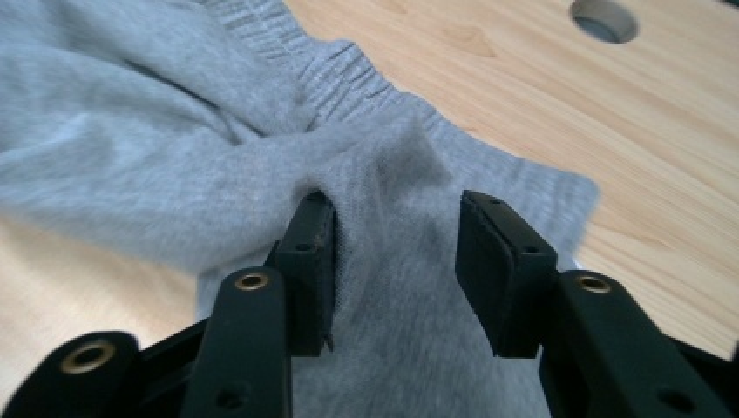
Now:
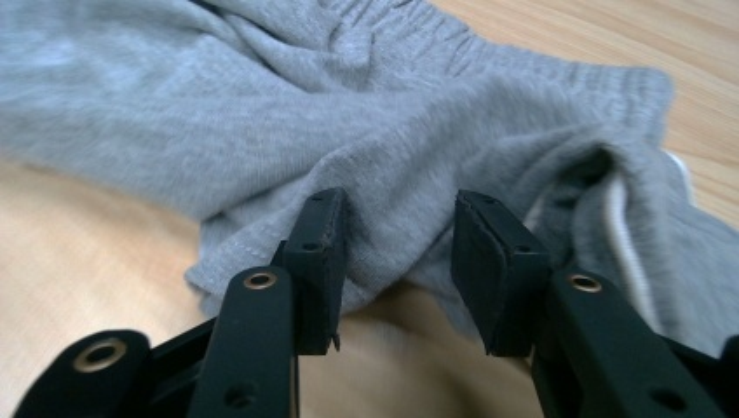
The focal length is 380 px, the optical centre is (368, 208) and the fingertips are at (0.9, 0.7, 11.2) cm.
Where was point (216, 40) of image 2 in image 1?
[210, 131]
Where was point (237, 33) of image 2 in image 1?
[227, 127]
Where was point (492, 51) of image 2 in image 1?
[451, 141]
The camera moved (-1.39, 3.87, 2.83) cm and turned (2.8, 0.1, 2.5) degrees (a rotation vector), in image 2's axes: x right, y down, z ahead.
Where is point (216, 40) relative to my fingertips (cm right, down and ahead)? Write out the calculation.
Same point in image 1: (210, 131)
Lens distortion: small
Without the rotation = (210, 131) rotated by (-2.8, -0.1, -2.5) degrees = (208, 157)
Parallax in y = 157 - 40 = 117 px
Pixels from centre = 157 - 208 = -51 px
Depth = (focal length · move down - pixels from centre · move ahead) / parallax = (380 · 3.87 - (-51) · 2.83) / 117 = (1470.6 - (-144.33)) / 117 = 1614.93 / 117 = 13.8 cm
Right of the camera = (x - centre x) · depth / focal length = (216 - 368) · 13.8 / 380 = -5.5 cm
Down from the camera = (y - centre y) · depth / focal length = (40 - 208) · 13.8 / 380 = -6.1 cm
From the fingertips = (right, down, depth) - fingertips = (-5.5, -6.1, 13.8) - (0.9, 0.7, 11.2) = (-6.4, -6.8, 2.6) cm
If I closed now, would that point be between the fingertips? no
